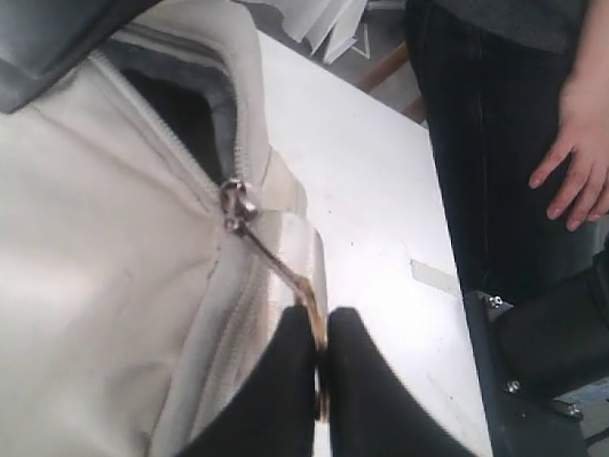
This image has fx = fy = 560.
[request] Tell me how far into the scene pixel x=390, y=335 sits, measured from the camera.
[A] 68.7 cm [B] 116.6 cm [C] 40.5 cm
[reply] [C]
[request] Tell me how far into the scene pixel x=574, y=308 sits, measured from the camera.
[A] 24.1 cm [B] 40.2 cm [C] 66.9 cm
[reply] [B]
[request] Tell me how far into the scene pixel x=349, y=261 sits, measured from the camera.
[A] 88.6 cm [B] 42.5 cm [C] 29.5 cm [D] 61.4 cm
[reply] [B]
